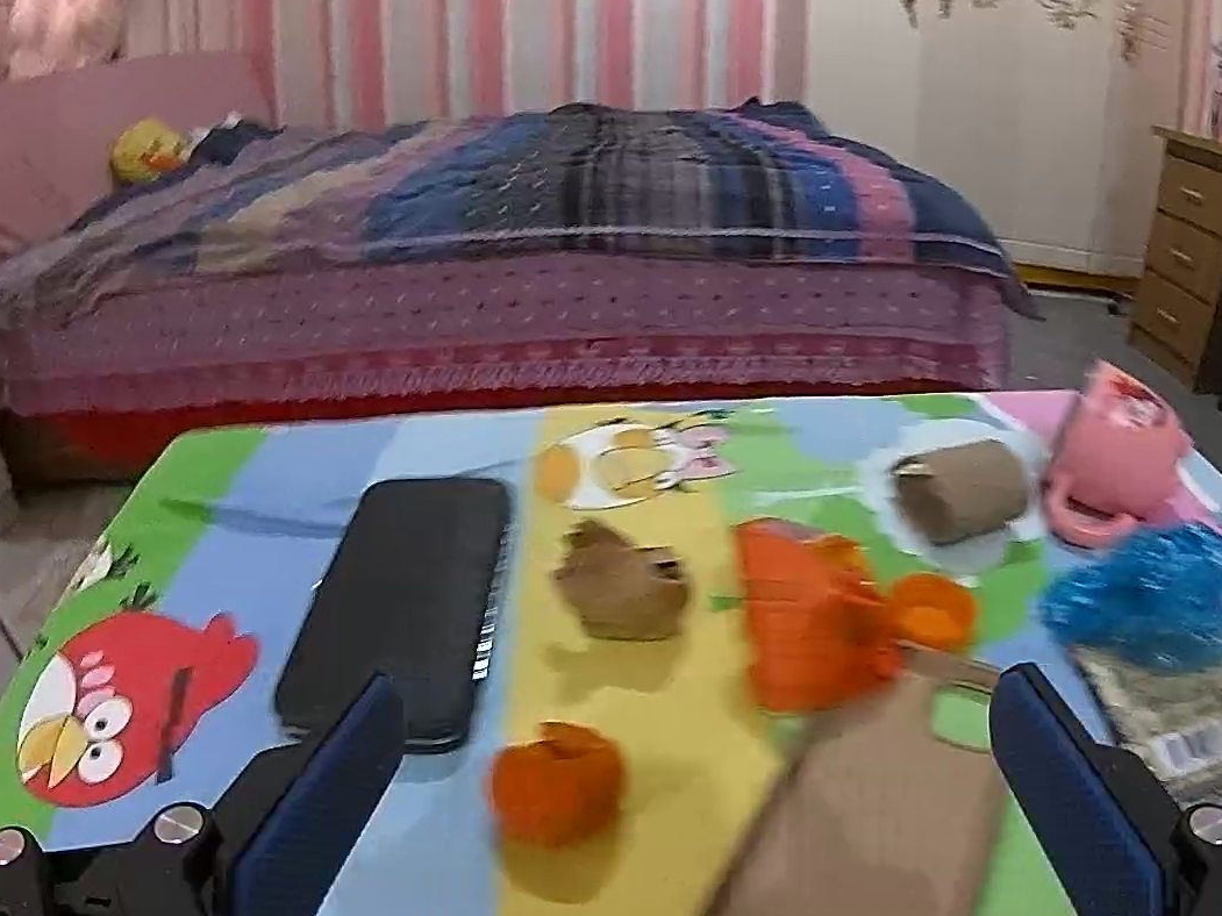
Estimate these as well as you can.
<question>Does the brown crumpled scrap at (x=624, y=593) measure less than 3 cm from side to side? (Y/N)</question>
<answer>N</answer>
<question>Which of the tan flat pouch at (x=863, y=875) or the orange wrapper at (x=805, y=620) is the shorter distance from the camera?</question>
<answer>the tan flat pouch</answer>
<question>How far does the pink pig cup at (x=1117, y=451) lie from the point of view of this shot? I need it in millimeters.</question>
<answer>roughly 325 mm</answer>
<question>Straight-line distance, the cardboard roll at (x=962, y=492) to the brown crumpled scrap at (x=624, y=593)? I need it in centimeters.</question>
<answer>roughly 16.7 cm</answer>
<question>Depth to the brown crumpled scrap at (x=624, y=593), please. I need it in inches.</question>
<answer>roughly 10.6 in</answer>
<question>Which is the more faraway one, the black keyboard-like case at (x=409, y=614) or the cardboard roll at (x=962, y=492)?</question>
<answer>the cardboard roll</answer>
